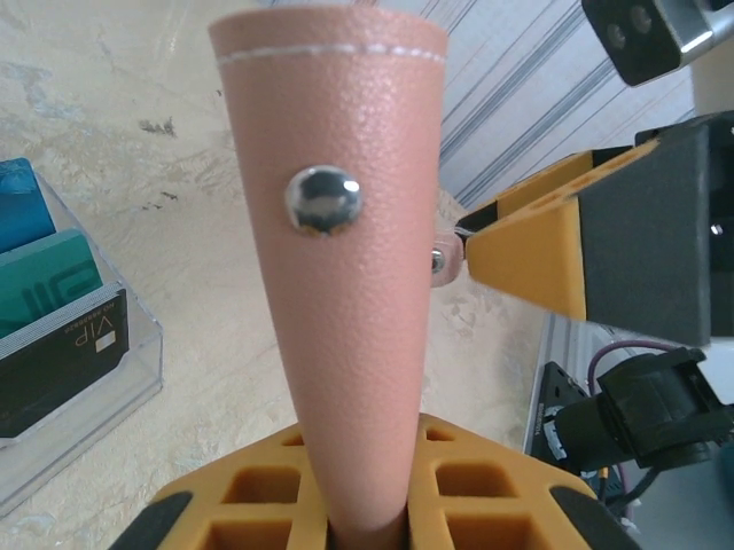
(1) Taking 500 mm as the threshold, is the spot at pixel (453, 155) beyond it from the camera?
Solution: yes
(2) How far does the camera sit from the spot at pixel (600, 88)? Give it in mm. Answer in a sentence.
Solution: Its depth is about 561 mm.
(3) In terms of depth, which comes first from the camera: the spot at pixel (535, 94) or the spot at pixel (528, 368)? Tell me briefly.
Solution: The spot at pixel (528, 368).
(4) What's the z-distance of the spot at pixel (422, 482) from the camera? Give it in mm. Tell me briefly.
Solution: Close to 65 mm.
